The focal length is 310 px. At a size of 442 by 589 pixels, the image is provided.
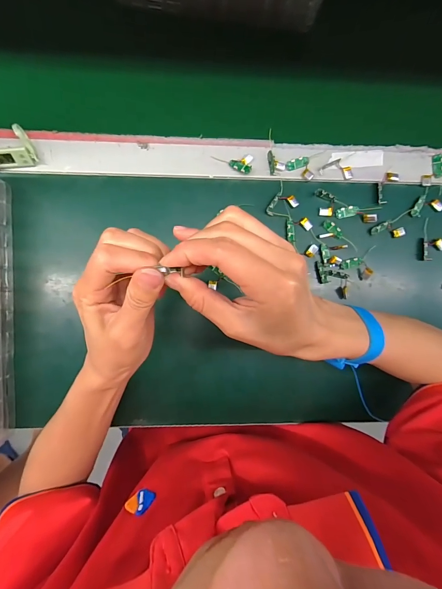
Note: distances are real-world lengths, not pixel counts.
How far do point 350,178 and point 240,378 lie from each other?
0.281 m

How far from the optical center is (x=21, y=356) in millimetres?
369

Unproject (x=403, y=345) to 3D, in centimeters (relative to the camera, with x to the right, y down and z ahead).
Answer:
(19.0, 5.4, 32.2)

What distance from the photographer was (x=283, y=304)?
0.602 ft

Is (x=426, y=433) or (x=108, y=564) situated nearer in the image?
(x=108, y=564)

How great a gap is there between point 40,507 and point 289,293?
11.69 inches

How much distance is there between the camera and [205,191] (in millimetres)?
374

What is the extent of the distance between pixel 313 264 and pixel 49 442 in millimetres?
346

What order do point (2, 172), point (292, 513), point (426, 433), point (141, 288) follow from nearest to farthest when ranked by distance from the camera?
point (141, 288)
point (292, 513)
point (426, 433)
point (2, 172)

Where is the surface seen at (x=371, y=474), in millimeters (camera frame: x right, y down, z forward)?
(132, 158, 271)

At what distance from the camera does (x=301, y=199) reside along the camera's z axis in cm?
38.0

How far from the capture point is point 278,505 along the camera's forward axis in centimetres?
22.5

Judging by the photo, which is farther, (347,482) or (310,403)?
(310,403)

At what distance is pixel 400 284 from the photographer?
0.387 metres

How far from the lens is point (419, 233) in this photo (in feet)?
1.272

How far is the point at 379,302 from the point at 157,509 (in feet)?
1.099

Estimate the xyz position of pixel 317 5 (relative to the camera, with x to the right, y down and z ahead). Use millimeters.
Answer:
(115, -343, 369)

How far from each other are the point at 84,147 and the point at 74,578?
411mm

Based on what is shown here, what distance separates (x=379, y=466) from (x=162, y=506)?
0.651ft

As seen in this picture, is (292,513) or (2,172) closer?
(292,513)

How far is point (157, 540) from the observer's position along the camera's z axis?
0.727ft

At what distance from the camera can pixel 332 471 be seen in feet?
0.959

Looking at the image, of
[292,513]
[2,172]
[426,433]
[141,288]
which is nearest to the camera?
[141,288]
